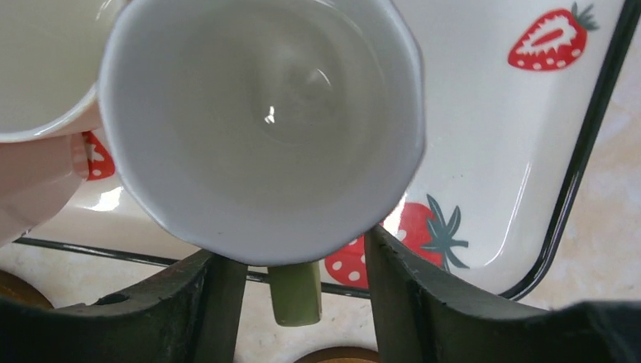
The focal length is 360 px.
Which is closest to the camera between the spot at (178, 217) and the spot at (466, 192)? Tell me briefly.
That's the spot at (178, 217).
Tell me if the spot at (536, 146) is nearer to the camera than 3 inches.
no
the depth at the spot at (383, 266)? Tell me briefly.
4.1 inches or so.
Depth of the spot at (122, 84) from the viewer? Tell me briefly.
Roughly 3.5 inches.
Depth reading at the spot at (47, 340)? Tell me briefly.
Roughly 1.5 inches.
